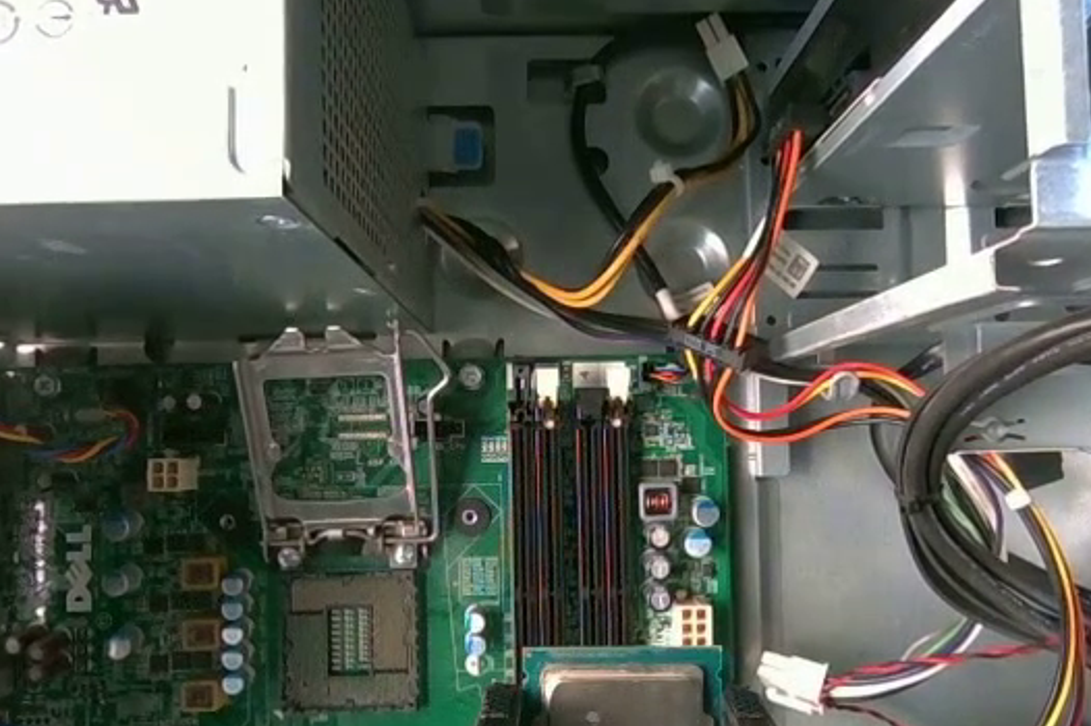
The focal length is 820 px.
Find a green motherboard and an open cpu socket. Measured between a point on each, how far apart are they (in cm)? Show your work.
Green motherboard: pixel (152, 585), depth ≈ 25.1 cm
Open cpu socket: pixel (347, 641), depth ≈ 25.1 cm
Offset across the image ≈ 6.3 cm
Depth offset = 25.1 - 25.1 = 0.0 cm
Distance = √(offset across the image² + depth offset²) = √(6.3² + 0.0²) = 6.3 cm
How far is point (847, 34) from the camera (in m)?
0.20
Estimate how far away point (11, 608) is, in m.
0.25
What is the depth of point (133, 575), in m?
0.25
